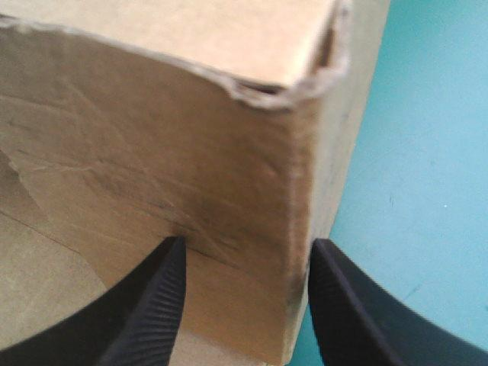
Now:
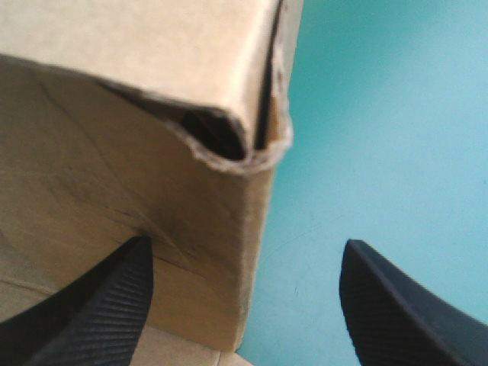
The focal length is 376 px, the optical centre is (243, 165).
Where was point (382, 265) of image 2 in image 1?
on the gripper
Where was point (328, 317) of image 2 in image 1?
[427, 224]
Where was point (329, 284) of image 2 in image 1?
[425, 195]
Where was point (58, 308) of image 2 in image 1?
on the gripper
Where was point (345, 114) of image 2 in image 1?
[430, 30]
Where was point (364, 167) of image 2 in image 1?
[455, 81]
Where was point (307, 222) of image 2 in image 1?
[398, 140]
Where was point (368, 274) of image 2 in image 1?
on the gripper
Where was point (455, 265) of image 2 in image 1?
out of view
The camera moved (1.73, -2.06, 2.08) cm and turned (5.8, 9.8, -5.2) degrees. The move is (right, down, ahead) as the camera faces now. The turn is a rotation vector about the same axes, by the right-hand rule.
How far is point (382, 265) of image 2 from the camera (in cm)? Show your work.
In image 1: it moves with the camera, so can't triangulate
Depth by eye ≈ 10.0 cm
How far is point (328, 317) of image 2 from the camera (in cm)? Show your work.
In image 1: (427, 224)
Lens distortion: small
Without the rotation = (427, 224) rotated by (-5.8, -9.8, 5.2) degrees = (349, 272)
Disparity in y = 272 - 317 = -45 px
Pixels from centre = 272 - 165 = 107 px
Depth = (focal length × move down - pixels from centre × move ahead) / disparity = (376 × (-2.06) - 107 × 2.08) / (-45) = (-774.56 - 222.56) / (-45) = -997.12 / (-45) = 22.2 cm
